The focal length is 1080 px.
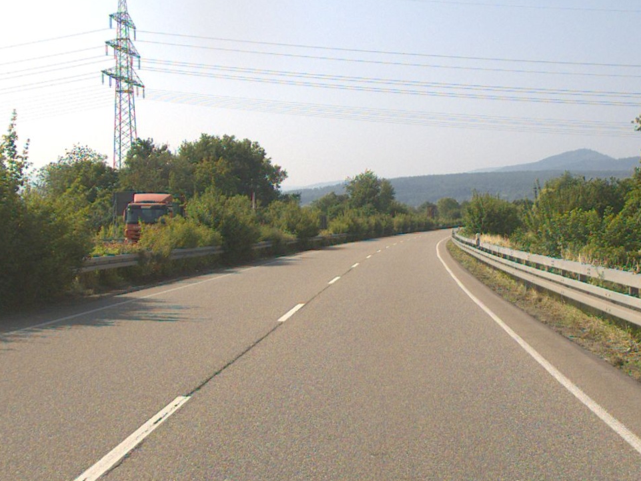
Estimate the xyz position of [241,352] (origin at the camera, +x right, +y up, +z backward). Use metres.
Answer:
(-0.99, -1.34, -13.74)

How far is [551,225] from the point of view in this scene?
1702 inches

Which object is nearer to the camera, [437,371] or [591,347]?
[437,371]

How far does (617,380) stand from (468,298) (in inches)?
532

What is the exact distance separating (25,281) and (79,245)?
5.87 ft

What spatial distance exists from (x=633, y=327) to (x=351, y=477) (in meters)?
8.01

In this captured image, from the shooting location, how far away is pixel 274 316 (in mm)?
19489

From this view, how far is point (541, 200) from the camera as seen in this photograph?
50.1 metres

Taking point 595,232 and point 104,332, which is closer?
point 104,332

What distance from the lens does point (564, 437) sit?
7980 millimetres

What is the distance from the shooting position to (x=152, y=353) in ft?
45.3

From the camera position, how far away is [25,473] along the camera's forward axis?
704 centimetres

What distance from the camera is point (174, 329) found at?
17.0 meters

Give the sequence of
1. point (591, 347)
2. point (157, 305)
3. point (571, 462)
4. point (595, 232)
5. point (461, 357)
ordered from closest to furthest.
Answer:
point (571, 462) → point (461, 357) → point (591, 347) → point (157, 305) → point (595, 232)

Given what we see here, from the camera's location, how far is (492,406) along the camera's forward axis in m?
9.42

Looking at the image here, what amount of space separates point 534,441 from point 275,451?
187 centimetres

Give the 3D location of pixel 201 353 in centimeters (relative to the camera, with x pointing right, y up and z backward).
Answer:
(-147, -134, -1358)

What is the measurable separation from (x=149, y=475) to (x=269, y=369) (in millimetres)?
5200

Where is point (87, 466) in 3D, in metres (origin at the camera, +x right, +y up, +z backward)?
(-1.51, -1.40, -7.21)

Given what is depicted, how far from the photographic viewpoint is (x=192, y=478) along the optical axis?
6.82m

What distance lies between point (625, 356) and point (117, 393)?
21.3 ft

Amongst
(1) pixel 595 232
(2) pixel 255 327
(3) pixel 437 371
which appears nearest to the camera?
(3) pixel 437 371

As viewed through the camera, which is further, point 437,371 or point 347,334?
point 347,334
